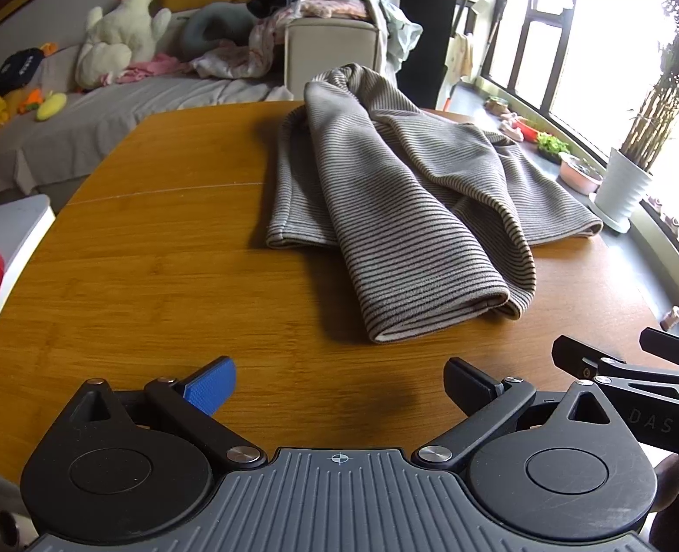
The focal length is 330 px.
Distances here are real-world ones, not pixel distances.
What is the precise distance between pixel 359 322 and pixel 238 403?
0.081 m

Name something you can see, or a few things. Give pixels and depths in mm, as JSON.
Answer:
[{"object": "grey striped garment", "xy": [407, 198], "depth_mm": 208}, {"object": "wooden table", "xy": [164, 255], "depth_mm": 211}, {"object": "grey sofa", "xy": [98, 111], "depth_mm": 757}]

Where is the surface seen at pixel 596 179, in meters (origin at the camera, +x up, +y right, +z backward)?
(0.651, 1.714, -1.598)

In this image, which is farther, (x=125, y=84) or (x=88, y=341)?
(x=125, y=84)

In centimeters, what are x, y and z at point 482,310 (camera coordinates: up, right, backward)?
(-2.0, 8.3, -17.6)

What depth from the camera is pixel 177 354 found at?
6.29 inches

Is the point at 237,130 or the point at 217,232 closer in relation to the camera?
the point at 217,232

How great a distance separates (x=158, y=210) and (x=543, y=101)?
3.245 meters

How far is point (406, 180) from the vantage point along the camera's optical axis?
8.66 inches

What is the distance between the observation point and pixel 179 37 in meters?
0.976

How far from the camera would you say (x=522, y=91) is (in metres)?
2.599

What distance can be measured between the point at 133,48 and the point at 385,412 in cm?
158.5

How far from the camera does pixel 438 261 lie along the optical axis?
0.178m

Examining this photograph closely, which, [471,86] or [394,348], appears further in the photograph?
[471,86]

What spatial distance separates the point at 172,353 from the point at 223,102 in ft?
2.712

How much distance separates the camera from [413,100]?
126.3 cm

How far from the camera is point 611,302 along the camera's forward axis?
0.215m

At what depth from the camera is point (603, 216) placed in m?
1.335
